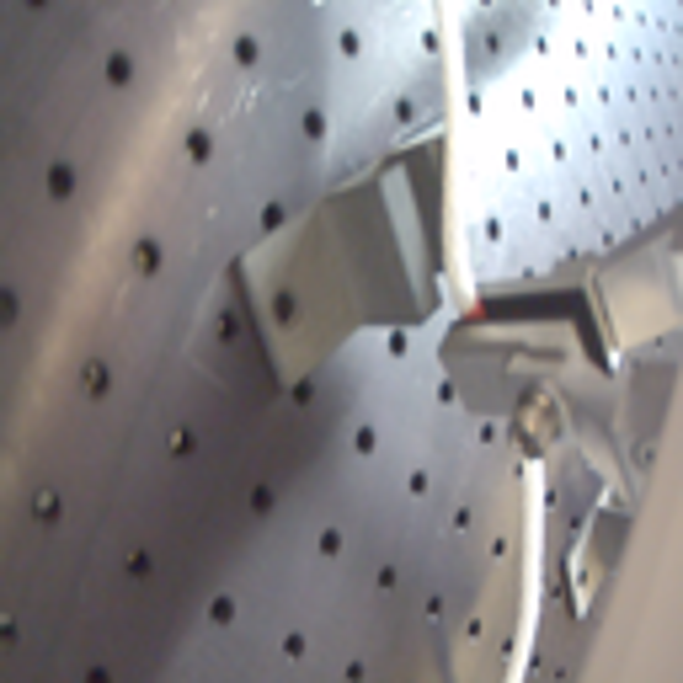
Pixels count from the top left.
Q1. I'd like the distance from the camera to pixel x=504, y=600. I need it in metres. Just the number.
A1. 0.201

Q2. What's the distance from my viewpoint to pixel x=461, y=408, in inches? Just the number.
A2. 7.2

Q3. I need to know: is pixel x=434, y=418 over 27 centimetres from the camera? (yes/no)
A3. no

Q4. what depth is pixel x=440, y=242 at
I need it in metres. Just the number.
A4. 0.149

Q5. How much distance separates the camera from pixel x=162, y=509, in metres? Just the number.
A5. 0.125

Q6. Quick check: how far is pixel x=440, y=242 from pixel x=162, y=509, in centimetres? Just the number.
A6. 8.8

